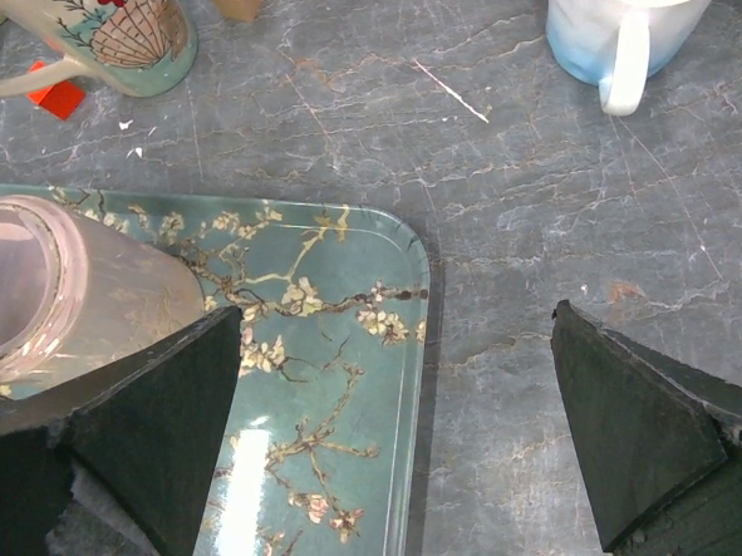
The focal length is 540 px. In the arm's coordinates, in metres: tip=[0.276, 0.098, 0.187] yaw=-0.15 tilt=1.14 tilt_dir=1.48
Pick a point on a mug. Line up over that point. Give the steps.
Mug: at (92, 0)
Where the gripper would land: (439, 359)
Error right in the picture ≈ -0.179 m
Error up in the picture ≈ 0.186 m
Picture right, in the arm's axes = (cos(yaw), sin(yaw)) = (cos(-0.15), sin(-0.15)) = (0.989, -0.149)
Picture up, in the arm's axes = (-sin(yaw), cos(yaw)) = (0.149, 0.989)
Move = error right × picture right + error up × picture up = -0.179 × (0.989, -0.149) + 0.186 × (0.149, 0.989) = (-0.149, 0.211) m
Goal = tip + move = (0.276, 0.098) + (-0.149, 0.211) = (0.127, 0.309) m
Distance to move = √((-0.149)² + 0.211²) = 0.258 m
Already lined up (within 0.02 m)? 0.258 ≥ 0.02, so no
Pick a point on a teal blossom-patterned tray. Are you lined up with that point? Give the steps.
Teal blossom-patterned tray: at (320, 267)
Where the gripper would land: (439, 359)
Error right in the picture ≈ -0.071 m
Error up in the picture ≈ 0.056 m
Picture right, in the arm's axes = (cos(yaw), sin(yaw)) = (cos(-0.15), sin(-0.15)) = (0.989, -0.149)
Picture up, in the arm's axes = (-sin(yaw), cos(yaw)) = (0.149, 0.989)
Move = error right × picture right + error up × picture up = -0.071 × (0.989, -0.149) + 0.056 × (0.149, 0.989) = (-0.062, 0.066) m
Goal = tip + move = (0.276, 0.098) + (-0.062, 0.066) = (0.214, 0.164) m
Distance to move = √((-0.062)² + 0.066²) = 0.091 m
Lined up (within 0.02 m)? 0.091 ≥ 0.02, so no
